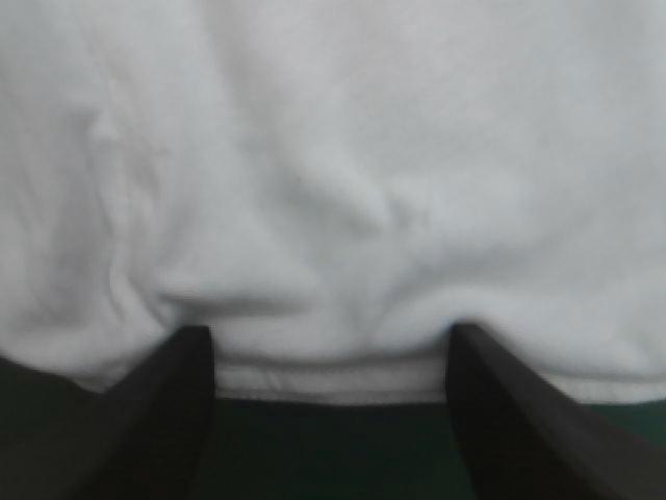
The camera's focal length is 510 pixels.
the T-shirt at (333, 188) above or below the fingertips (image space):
above
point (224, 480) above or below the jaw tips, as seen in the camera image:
below
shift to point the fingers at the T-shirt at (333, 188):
0.0 inches to the left and 1.6 inches up
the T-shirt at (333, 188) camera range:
4.4 inches
